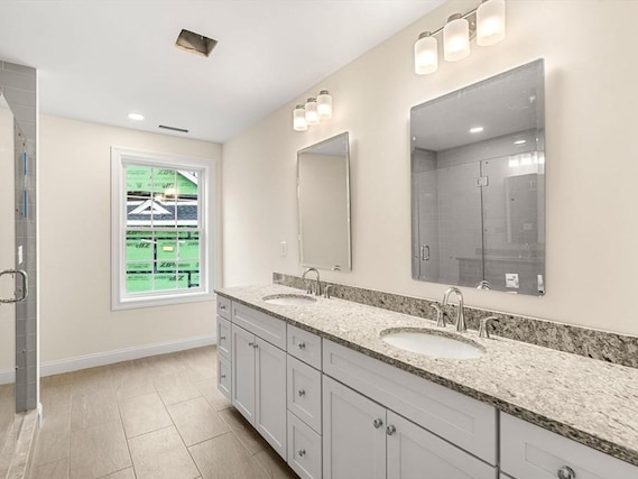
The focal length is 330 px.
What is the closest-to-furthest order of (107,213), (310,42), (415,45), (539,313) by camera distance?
1. (539,313)
2. (415,45)
3. (310,42)
4. (107,213)

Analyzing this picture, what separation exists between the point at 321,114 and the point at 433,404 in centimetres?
193

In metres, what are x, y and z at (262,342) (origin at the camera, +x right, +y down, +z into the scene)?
(-0.34, 0.62, 1.97)

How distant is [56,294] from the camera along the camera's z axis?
9.94ft

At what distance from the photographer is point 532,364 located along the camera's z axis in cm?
113

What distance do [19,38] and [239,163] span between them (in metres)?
2.02

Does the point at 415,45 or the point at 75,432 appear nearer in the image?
the point at 415,45

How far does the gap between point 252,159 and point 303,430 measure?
2.58 metres

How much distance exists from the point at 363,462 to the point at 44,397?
2.75 metres

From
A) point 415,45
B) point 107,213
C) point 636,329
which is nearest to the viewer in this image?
point 636,329

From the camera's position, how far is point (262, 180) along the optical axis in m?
3.23

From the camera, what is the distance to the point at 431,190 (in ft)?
5.63

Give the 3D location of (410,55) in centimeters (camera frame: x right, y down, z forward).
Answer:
(50, -101, 183)

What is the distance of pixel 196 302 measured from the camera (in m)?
3.85

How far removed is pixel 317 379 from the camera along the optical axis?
155 centimetres

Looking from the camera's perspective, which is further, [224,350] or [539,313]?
[224,350]

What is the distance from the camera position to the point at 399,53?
189 cm

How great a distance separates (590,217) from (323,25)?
157 centimetres

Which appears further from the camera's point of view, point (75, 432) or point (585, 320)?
point (75, 432)

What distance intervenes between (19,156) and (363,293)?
243 centimetres

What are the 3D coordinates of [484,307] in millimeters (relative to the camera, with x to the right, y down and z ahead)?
(744, 308, 1523)

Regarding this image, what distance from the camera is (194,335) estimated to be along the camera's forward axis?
12.5ft

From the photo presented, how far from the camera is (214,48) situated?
200cm
